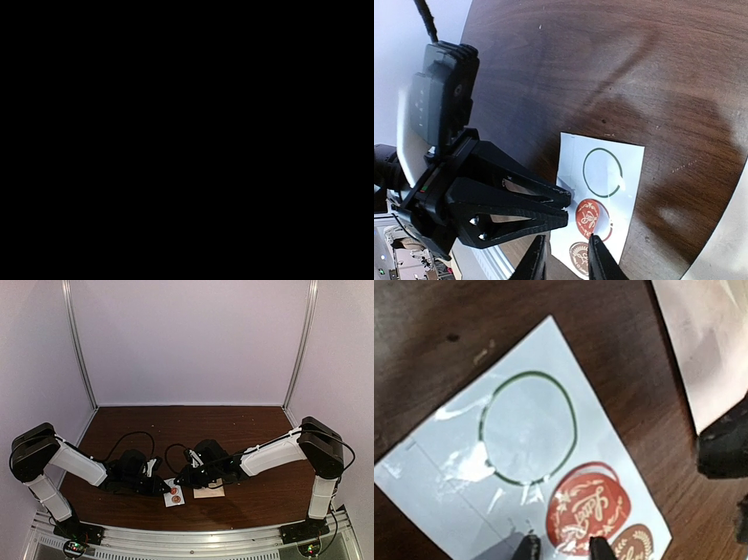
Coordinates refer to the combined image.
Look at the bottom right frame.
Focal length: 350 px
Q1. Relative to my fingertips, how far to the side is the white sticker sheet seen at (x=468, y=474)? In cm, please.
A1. Roughly 2.5 centimeters to the left for the white sticker sheet seen at (x=468, y=474).

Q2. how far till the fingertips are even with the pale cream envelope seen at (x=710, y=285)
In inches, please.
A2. About 4.6 inches.

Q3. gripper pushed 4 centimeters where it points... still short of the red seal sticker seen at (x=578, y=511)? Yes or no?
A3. No.

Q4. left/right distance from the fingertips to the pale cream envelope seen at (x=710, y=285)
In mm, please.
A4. Around 79 millimeters to the right.

